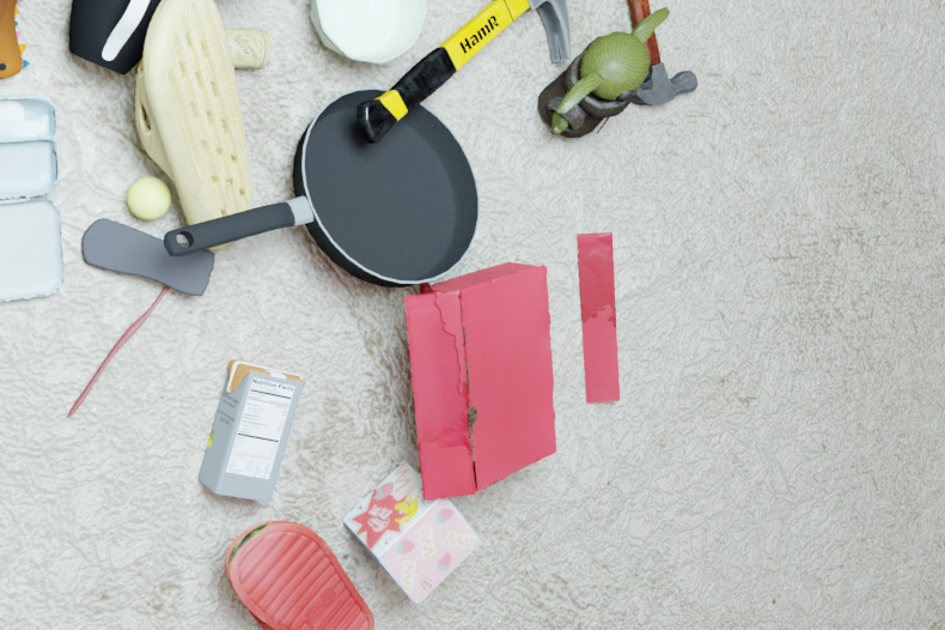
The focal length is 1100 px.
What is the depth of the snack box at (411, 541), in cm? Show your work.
Opposite edges: (372, 489), (451, 572)
True size across the view: about 12.0 cm
Size in the image = sqrt((451 - 372)^2 + (572 - 489)^2) = 115 px
Distance from the camera = focal length * true size / size in the image = 1100 * 12.0 / 115 = 114.8 cm
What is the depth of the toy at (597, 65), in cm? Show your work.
Opposite edges: (668, 11), (551, 131)
True size across the view: about 18.2 cm
Size in the image = sqrt((668 - 551)^2 + (131 - 11)^2) = 168 px
Distance from the camera = focal length * true size / size in the image = 1100 * 18.2 / 168 = 119.2 cm
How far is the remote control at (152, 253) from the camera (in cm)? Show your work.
Opposite edges: (82, 237), (210, 275)
True size across the view: about 12.5 cm
Size in the image = sqrt((210 - 82)^2 + (275 - 237)^2) = 134 px
Distance from the camera = focal length * true size / size in the image = 1100 * 12.5 / 134 = 102.6 cm
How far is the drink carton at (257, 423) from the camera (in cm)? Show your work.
Opposite edges: (267, 368), (231, 498)
True size across the view: about 13.2 cm
Size in the image = sqrt((267 - 231)^2 + (498 - 368)^2) = 135 px
Distance from the camera = focal length * true size / size in the image = 1100 * 13.2 / 135 = 107.6 cm
